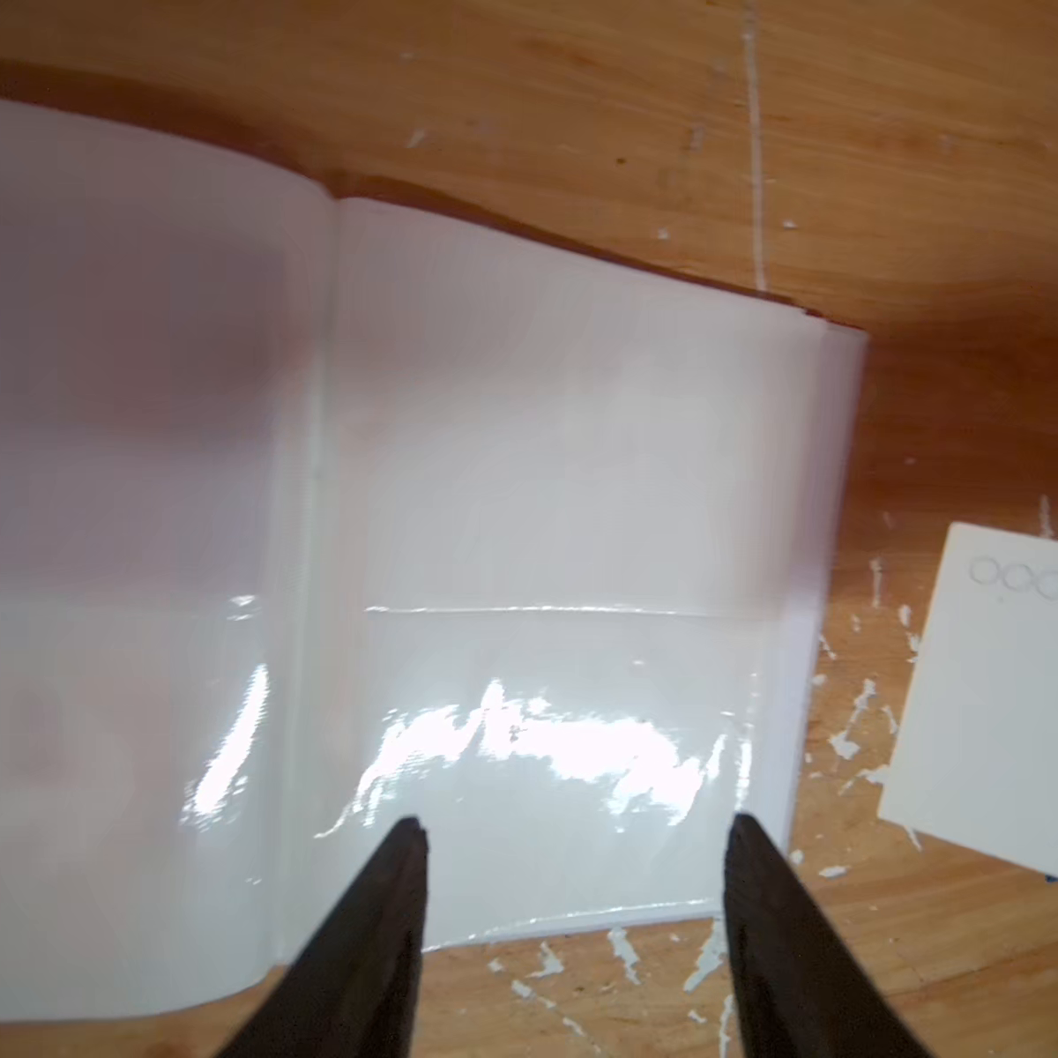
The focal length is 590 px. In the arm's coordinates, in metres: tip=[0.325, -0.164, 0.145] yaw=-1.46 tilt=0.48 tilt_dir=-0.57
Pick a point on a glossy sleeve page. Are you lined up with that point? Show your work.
Glossy sleeve page: pixel (21, 295)
Spot straight below the gripper: (460, 635)
Error right in the picture ≈ -0.115 m
Error up in the picture ≈ 0.100 m
Picture right, in the arm's axes = (cos(yaw), sin(yaw)) = (cos(-1.46), sin(-1.46)) = (0.111, -0.994)
Picture up, in the arm's axes = (-sin(yaw), cos(yaw)) = (0.994, 0.111)
Move = error right * picture right + error up * picture up = -0.115 * (0.111, -0.994) + 0.100 * (0.994, 0.111) = (0.087, 0.125) m
Target = tip + move = (0.325, -0.164) + (0.087, 0.125) = (0.412, -0.039) m
Length of the move = sqrt(0.087^2 + 0.125^2) = 0.152 m
Lined up (within 0.02 m)? 0.152 >= 0.02, so no
